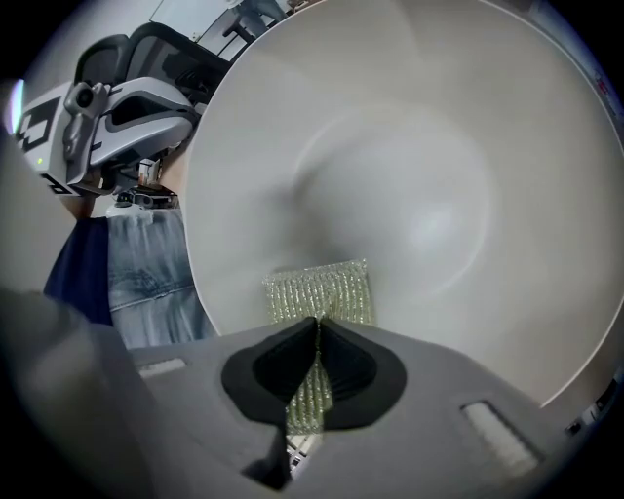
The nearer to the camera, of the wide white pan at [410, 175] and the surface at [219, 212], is the wide white pan at [410, 175].
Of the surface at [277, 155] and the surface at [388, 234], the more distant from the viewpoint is the surface at [277, 155].
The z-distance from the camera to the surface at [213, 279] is 11 centimetres.
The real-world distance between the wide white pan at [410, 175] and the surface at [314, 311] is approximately 14 centimetres.
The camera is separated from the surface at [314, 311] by 12 centimetres.
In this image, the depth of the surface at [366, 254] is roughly 12 centimetres.
